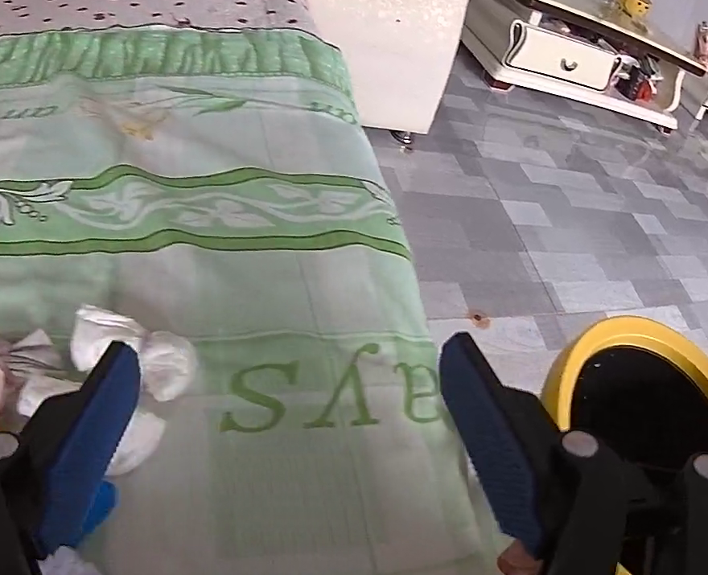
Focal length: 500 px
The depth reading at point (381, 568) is 0.255 m.
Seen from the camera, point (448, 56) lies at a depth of 1.204 m.
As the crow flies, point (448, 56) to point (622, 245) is 0.795 m.
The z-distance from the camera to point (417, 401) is 0.337 m.
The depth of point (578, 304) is 1.167 m.
